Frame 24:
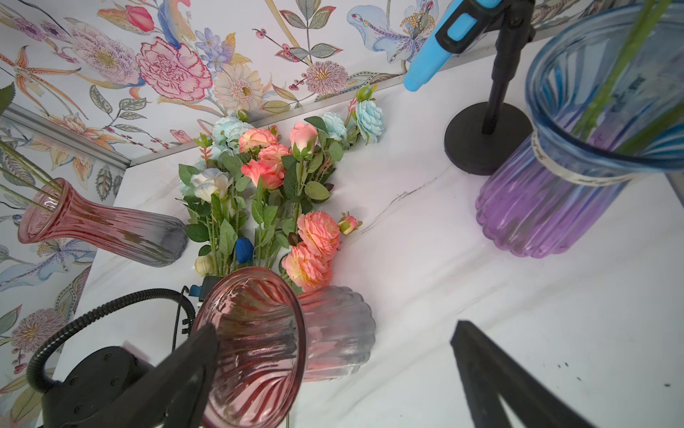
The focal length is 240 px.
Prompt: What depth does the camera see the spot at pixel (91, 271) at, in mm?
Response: The spot at pixel (91, 271) is at a depth of 637 millimetres.

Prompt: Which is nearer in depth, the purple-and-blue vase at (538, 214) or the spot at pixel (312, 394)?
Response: Weighing the purple-and-blue vase at (538, 214) against the spot at pixel (312, 394) for camera distance, the nearer is the purple-and-blue vase at (538, 214).

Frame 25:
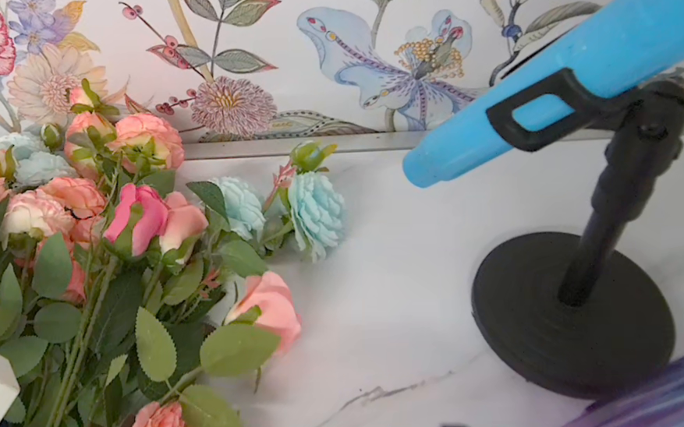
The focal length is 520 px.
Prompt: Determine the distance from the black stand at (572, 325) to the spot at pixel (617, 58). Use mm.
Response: The vector from the black stand at (572, 325) to the spot at pixel (617, 58) has a length of 204 millimetres.

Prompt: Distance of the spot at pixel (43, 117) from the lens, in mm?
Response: The camera sees the spot at pixel (43, 117) at a depth of 532 millimetres.

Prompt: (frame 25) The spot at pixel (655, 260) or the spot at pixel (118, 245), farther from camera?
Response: From the camera's viewpoint, the farther of the spot at pixel (655, 260) and the spot at pixel (118, 245) is the spot at pixel (655, 260).

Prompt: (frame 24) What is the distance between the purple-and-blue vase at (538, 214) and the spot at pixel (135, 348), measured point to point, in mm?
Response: The distance separating the purple-and-blue vase at (538, 214) and the spot at pixel (135, 348) is roughly 705 millimetres.

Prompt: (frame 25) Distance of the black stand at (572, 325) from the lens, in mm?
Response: Relative to the camera, the black stand at (572, 325) sits at a depth of 421 millimetres.

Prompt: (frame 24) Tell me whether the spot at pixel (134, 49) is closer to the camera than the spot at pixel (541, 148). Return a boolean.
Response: false

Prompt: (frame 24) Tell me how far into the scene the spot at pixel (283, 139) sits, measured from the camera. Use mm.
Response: The range from the camera to the spot at pixel (283, 139) is 520 millimetres.

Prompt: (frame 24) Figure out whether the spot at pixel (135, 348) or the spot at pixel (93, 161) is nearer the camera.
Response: Of the spot at pixel (93, 161) and the spot at pixel (135, 348), the one in front from the camera's view is the spot at pixel (135, 348).

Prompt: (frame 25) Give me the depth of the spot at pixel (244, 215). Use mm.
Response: From where the picture was taken, the spot at pixel (244, 215) is about 428 millimetres away.

